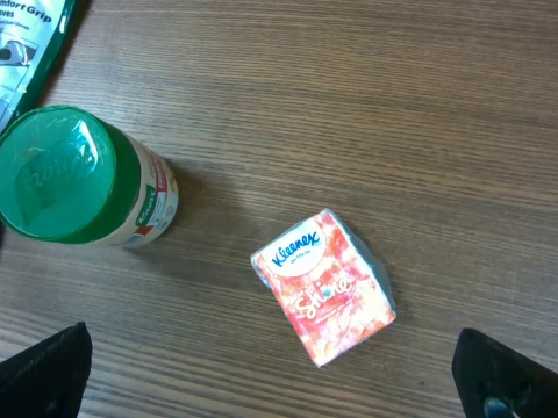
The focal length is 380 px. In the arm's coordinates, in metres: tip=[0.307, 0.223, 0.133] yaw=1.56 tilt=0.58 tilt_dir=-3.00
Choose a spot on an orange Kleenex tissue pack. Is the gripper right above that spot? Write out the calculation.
Orange Kleenex tissue pack: at (317, 267)
Spot straight below the gripper: (293, 301)
Error right in the image ~ 0.014 m
Error up in the image ~ 0.019 m
Image right, in the arm's axes = (cos(yaw), sin(yaw)) = (cos(1.56), sin(1.56)) = (0.011, 1.000)
Image up, in the arm's axes = (-sin(yaw), cos(yaw)) = (-1.000, 0.011)
Move = error right * image right + error up * image up = 0.014 * (0.011, 1.000) + 0.019 * (-1.000, 0.011) = (-0.019, 0.014) m
New position = tip + move = (0.307, 0.223) + (-0.019, 0.014) = (0.288, 0.237) m
Length of the move = sqrt((-0.019)**2 + 0.014**2) = 0.024 m
Lined up (within 0.02 m)? 0.024 >= 0.02, so no
